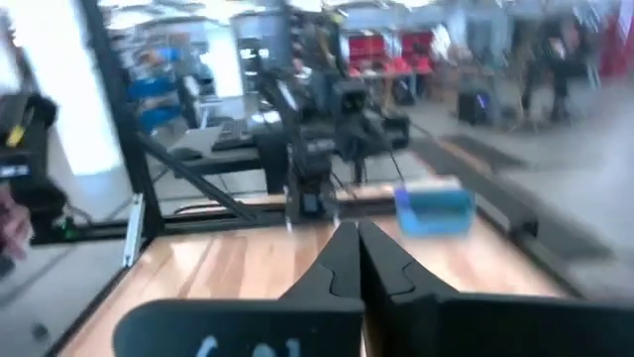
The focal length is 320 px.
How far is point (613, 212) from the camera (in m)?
2.50
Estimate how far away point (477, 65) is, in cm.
458.7
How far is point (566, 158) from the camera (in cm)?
359.1
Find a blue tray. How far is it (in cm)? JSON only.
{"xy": [434, 212], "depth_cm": 74.3}
